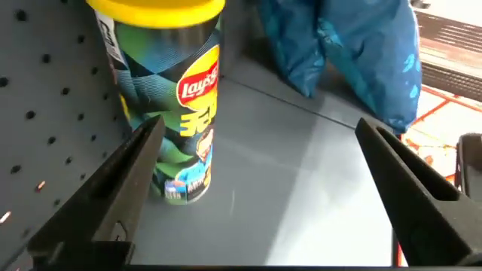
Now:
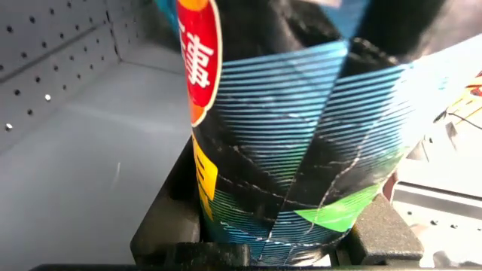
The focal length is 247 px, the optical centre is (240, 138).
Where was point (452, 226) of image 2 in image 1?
out of view
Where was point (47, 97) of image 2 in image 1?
hidden
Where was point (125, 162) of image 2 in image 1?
[244, 196]
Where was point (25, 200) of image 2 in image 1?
[176, 224]
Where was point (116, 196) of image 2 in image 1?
[241, 231]
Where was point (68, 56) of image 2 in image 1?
hidden
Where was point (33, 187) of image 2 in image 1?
[179, 212]
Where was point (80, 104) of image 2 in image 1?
hidden
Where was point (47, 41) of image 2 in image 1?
hidden
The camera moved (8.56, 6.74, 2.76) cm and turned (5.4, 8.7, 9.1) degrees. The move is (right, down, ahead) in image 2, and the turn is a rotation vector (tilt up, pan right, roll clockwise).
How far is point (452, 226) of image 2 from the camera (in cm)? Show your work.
Match in image 1: out of view, so can't triangulate
Depth ≈ 36.5 cm
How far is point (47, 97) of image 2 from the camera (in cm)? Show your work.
Match in image 1: hidden, so can't triangulate
Depth ≈ 26.2 cm
